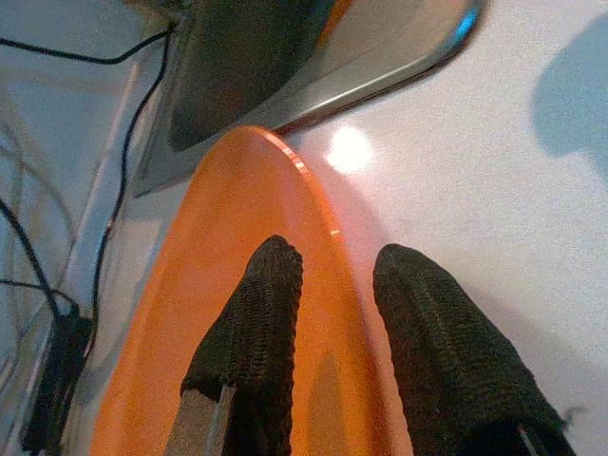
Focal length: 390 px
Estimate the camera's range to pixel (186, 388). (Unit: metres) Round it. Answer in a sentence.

Pixel (186, 388) sits 0.06 m from the camera.

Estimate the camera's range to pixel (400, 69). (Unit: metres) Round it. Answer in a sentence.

Pixel (400, 69) sits 0.14 m from the camera.

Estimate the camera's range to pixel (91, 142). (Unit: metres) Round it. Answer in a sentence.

Pixel (91, 142) sits 0.50 m from the camera.

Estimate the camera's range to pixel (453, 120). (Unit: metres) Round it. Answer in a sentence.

Pixel (453, 120) sits 0.13 m from the camera.

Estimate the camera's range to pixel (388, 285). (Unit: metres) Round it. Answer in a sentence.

Pixel (388, 285) sits 0.09 m from the camera.

